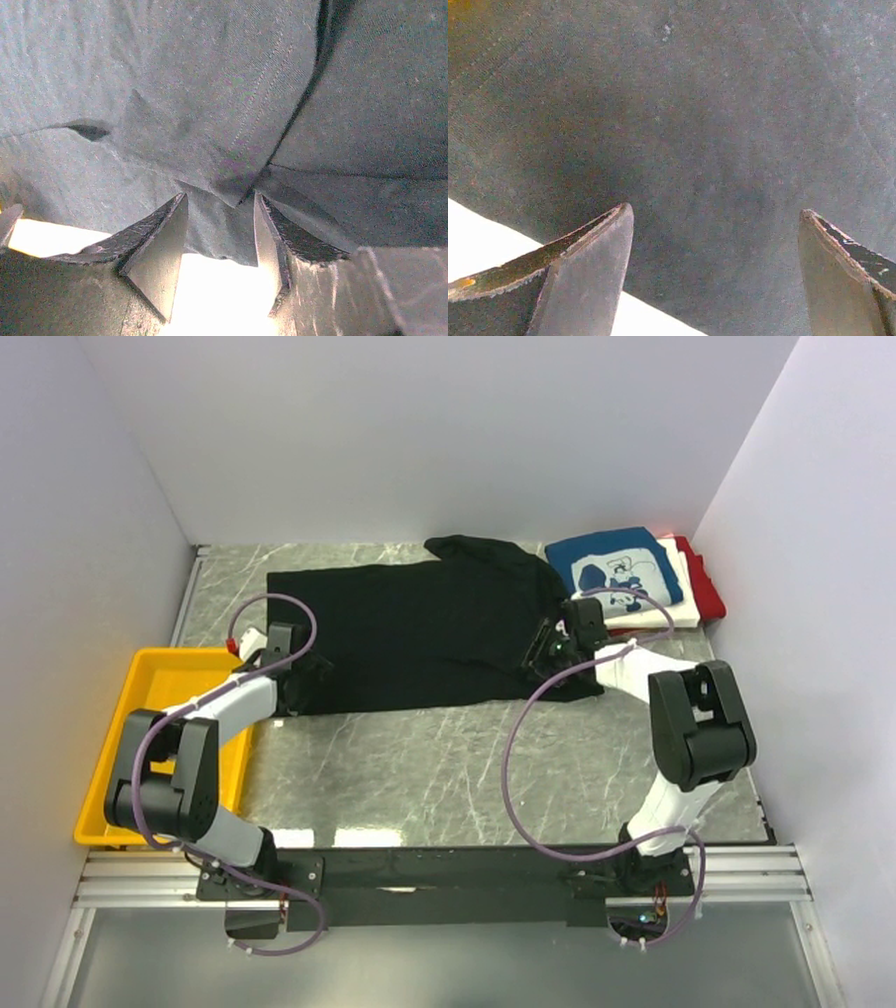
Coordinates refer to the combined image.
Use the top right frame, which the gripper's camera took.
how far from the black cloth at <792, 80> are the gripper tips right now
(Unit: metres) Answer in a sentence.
The black cloth at <792, 80> sits 0.070 m from the gripper's fingertips.
